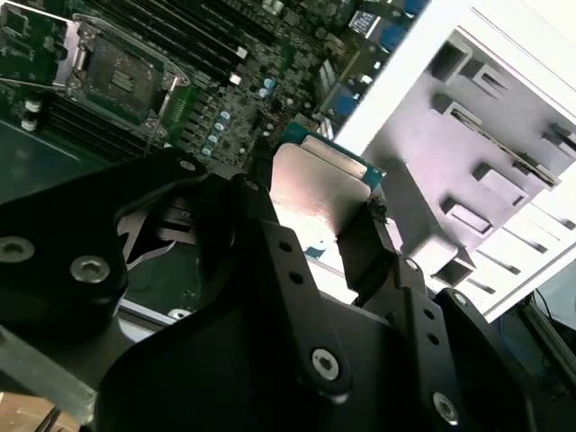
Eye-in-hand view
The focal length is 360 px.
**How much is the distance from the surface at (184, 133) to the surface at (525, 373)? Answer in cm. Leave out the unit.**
31.1

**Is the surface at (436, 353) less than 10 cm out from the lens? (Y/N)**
Y

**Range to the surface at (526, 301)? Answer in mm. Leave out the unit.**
1182

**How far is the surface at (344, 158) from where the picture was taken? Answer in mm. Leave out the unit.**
139

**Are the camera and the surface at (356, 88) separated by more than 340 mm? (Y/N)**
N

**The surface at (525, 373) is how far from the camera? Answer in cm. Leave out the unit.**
8.8

